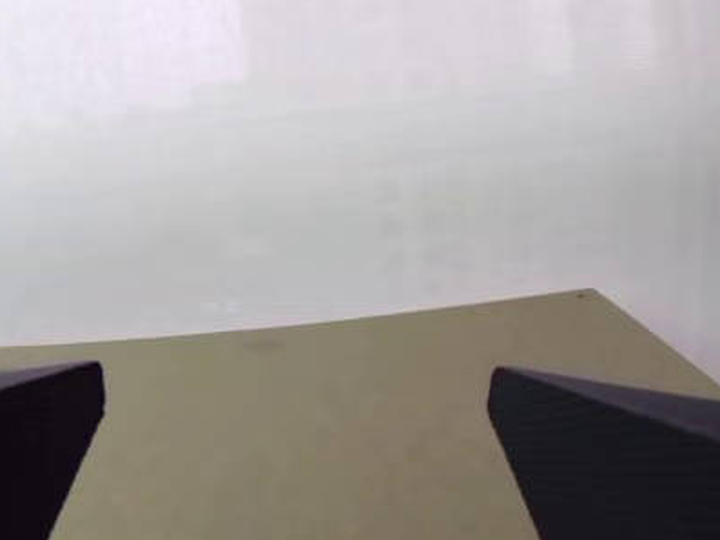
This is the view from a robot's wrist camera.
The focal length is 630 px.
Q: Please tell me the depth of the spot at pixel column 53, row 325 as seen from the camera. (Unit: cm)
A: Around 58.0 cm
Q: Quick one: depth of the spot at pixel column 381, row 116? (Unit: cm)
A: Around 56.0 cm
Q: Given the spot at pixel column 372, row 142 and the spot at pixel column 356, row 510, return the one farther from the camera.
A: The spot at pixel column 372, row 142
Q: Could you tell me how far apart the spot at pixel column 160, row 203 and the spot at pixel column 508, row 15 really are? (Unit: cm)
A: Around 37.6 cm
